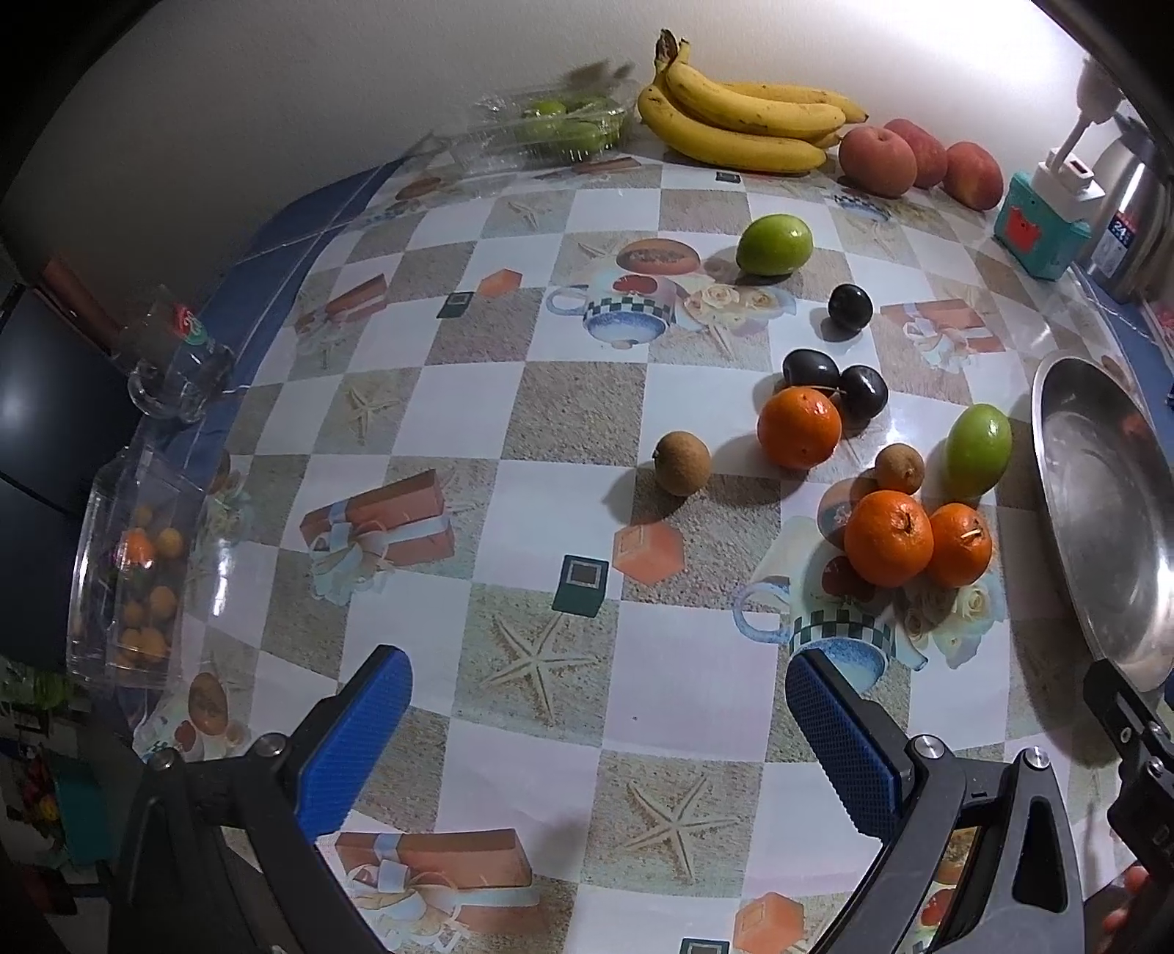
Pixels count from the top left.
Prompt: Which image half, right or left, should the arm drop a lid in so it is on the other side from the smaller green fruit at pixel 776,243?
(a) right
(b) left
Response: b

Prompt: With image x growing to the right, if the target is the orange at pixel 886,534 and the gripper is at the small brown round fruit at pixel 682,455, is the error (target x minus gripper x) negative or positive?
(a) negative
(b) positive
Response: b

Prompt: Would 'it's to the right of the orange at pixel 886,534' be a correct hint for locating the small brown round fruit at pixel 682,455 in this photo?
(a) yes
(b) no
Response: b

